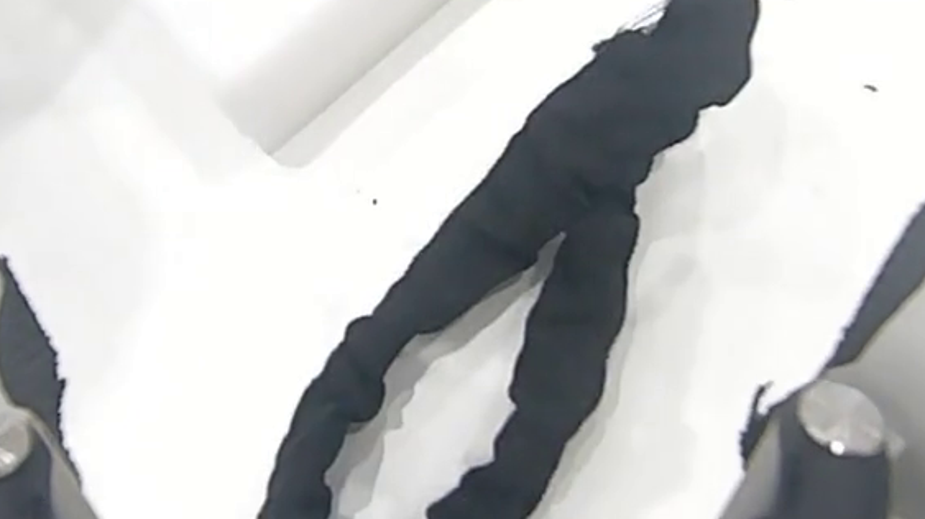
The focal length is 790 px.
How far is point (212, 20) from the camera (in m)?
0.286
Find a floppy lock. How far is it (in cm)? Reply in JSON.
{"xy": [592, 133], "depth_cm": 23.4}
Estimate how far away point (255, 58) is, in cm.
27.7
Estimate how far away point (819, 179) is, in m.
0.268
